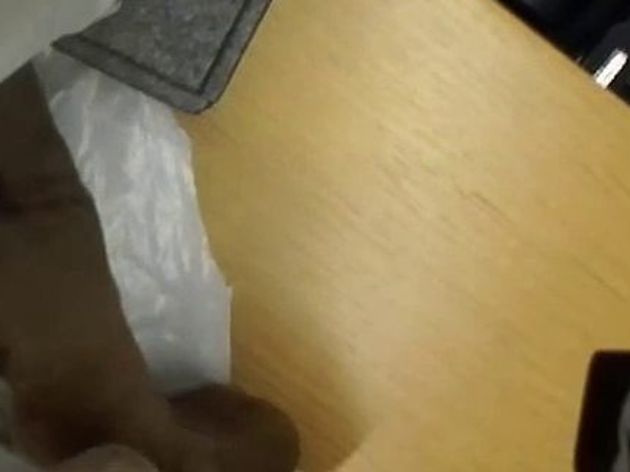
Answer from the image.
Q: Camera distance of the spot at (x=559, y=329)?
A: About 15.4 inches
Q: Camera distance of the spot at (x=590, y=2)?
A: About 17.5 inches
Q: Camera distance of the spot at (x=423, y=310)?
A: About 14.8 inches
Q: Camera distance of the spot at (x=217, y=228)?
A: About 13.8 inches
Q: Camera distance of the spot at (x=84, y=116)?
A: About 12.7 inches
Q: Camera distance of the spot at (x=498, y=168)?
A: About 14.5 inches
